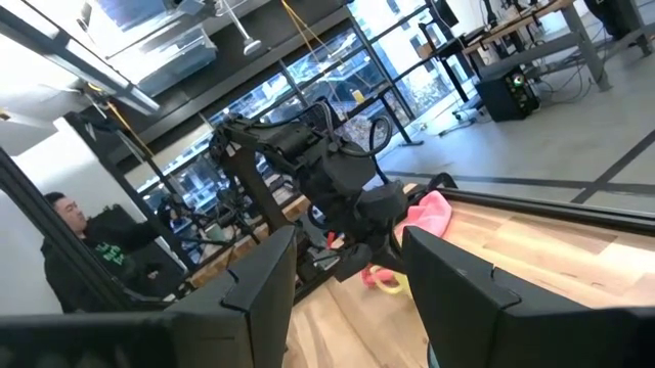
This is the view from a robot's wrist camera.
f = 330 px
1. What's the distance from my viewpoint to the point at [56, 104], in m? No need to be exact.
3.63 m
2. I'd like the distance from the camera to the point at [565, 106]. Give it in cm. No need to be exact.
296 cm
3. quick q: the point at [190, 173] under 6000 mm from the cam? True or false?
true
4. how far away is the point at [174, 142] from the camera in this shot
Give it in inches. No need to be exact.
173 in
